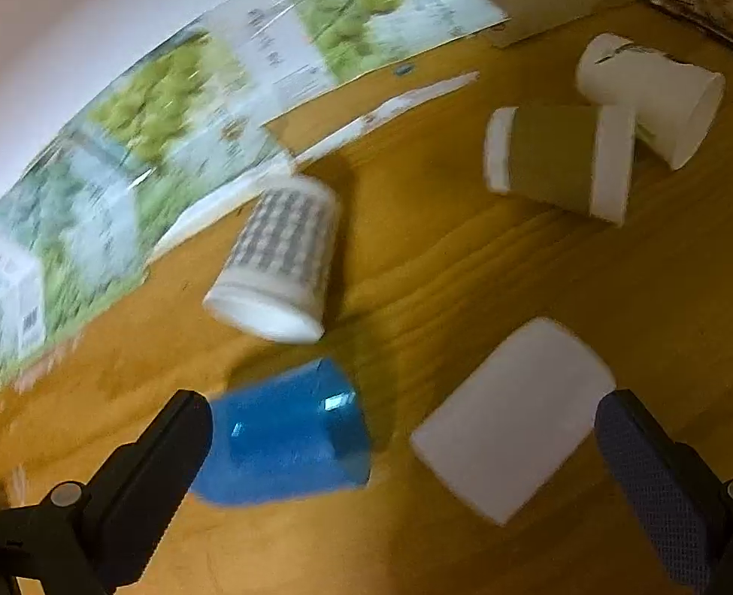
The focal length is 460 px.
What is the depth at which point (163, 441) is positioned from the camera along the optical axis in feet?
0.290

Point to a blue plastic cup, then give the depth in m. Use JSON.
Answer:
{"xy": [286, 436], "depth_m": 0.217}

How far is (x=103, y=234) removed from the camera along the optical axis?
38.7 cm

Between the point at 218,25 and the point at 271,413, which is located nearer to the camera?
the point at 271,413

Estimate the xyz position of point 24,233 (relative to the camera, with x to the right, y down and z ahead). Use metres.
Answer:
(-0.349, -0.056, 0.371)

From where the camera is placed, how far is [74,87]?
10.97 inches

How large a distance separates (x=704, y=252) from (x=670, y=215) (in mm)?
33

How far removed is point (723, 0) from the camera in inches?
9.32

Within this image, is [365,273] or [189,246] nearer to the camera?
[365,273]

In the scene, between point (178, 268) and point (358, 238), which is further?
point (178, 268)

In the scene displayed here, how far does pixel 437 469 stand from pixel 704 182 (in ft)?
0.812

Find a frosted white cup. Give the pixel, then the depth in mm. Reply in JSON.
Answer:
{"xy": [512, 418], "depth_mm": 192}

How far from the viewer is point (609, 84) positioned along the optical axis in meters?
0.234

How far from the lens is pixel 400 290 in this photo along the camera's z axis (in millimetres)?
283

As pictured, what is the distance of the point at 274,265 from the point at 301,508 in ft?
0.484

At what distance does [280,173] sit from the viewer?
334 millimetres

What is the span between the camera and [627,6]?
29.4 centimetres

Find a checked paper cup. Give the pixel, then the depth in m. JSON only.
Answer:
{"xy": [279, 260], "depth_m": 0.240}

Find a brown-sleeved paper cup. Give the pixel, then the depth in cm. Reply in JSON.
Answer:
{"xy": [561, 162], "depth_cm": 22.1}

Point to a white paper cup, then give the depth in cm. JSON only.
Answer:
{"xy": [655, 98], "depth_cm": 20.9}

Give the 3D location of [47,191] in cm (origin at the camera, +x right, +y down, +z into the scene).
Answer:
(-29.9, -9.1, 34.6)

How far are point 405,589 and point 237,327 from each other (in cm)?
20.2
